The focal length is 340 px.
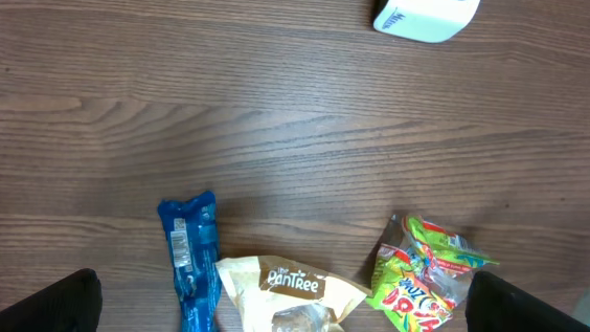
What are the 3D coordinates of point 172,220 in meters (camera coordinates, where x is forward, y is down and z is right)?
(0.342, 0.056, -0.126)

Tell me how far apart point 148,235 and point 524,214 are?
17.88 inches

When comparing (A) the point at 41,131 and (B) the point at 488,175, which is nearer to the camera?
(A) the point at 41,131

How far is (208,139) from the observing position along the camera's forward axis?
14.42 inches

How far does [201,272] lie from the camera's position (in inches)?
13.43

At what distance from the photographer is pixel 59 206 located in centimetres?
34.6

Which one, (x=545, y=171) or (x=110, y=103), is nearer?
(x=110, y=103)

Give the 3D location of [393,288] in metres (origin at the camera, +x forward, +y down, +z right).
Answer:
(0.361, 0.130, 0.104)

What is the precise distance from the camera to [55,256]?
1.141ft

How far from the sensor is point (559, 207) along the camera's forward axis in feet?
1.44

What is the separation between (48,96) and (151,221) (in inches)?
6.49

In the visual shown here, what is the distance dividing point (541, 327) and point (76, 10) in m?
0.43

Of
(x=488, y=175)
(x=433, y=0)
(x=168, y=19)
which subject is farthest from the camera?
(x=488, y=175)

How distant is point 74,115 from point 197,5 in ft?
0.56

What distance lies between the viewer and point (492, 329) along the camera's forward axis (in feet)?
0.27

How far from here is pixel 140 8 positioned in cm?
34.8

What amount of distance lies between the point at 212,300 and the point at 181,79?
0.23m

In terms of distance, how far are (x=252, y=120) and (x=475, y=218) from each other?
29.6 centimetres

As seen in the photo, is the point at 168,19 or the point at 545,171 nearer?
the point at 168,19

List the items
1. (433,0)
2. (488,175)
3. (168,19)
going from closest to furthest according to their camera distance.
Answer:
(433,0) → (168,19) → (488,175)

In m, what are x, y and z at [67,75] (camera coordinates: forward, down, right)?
(0.340, -0.093, -0.235)

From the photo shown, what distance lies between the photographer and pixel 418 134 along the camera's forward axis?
40.4 cm

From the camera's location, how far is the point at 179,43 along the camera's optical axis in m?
0.36
